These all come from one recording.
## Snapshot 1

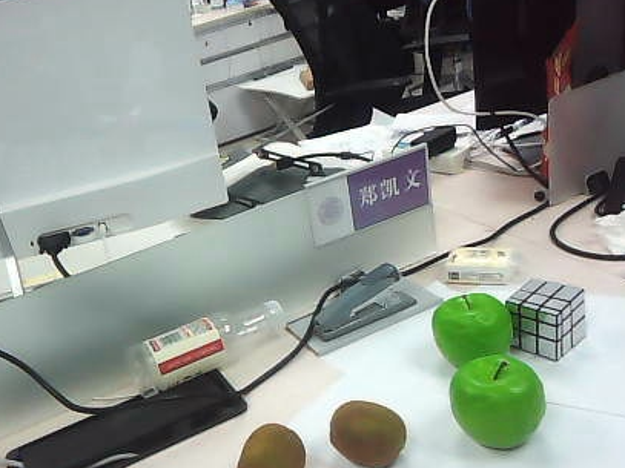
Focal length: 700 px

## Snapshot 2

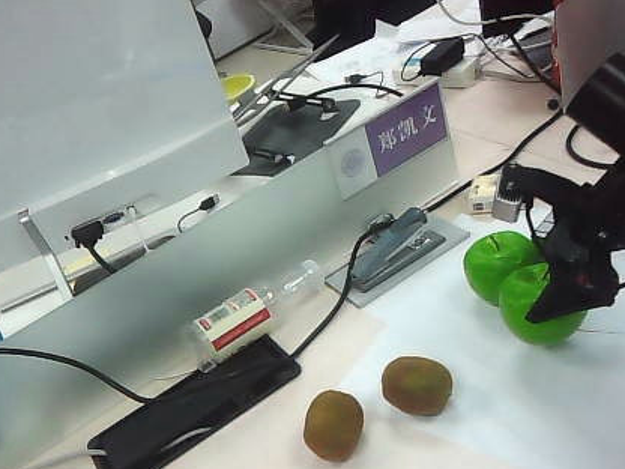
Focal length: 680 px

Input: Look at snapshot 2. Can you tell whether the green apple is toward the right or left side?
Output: right
